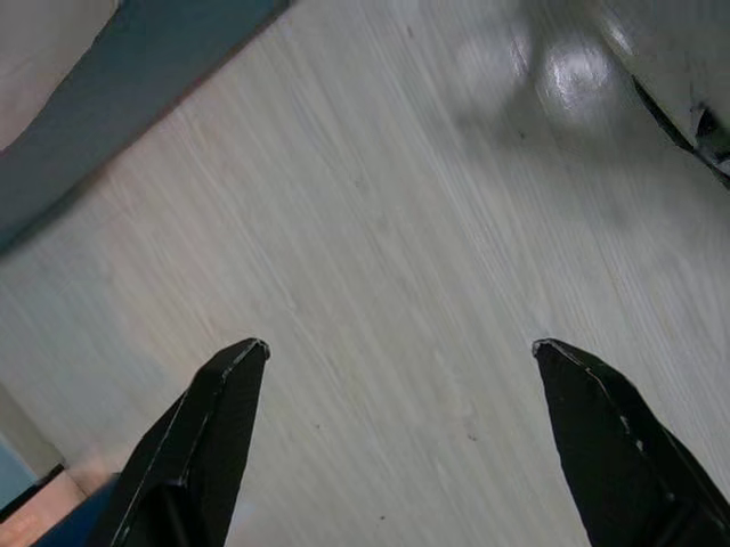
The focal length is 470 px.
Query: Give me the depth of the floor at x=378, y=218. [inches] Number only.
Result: 21.3
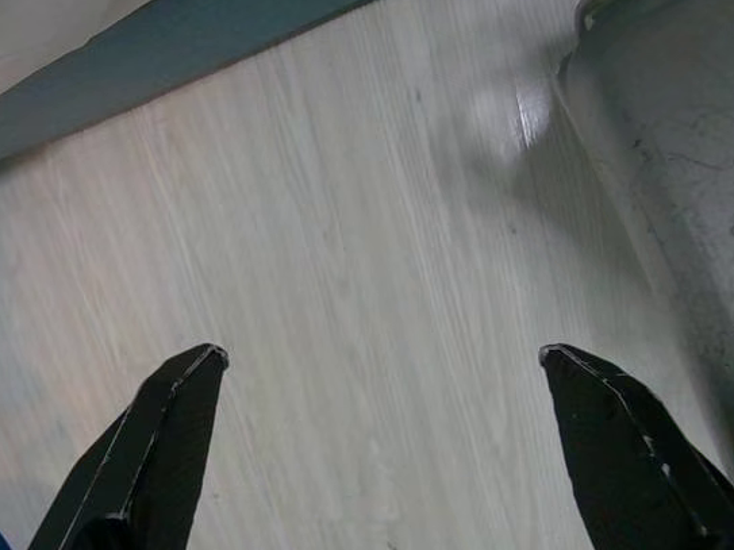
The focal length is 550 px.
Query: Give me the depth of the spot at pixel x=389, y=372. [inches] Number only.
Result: 22.7
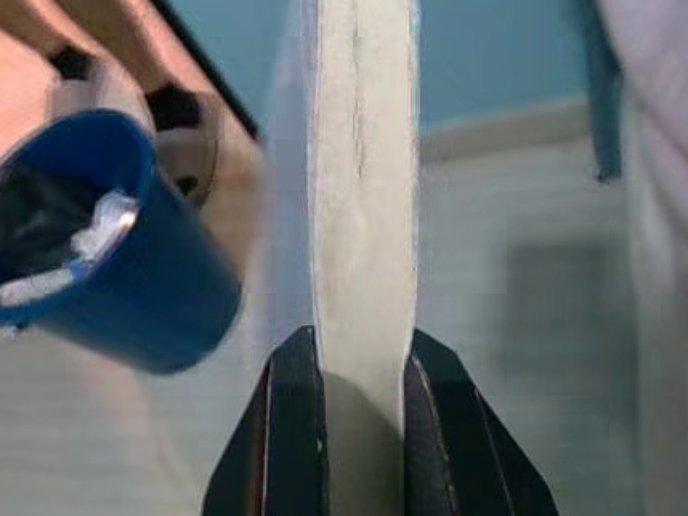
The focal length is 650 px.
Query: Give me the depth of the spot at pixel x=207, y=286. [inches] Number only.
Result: 35.5
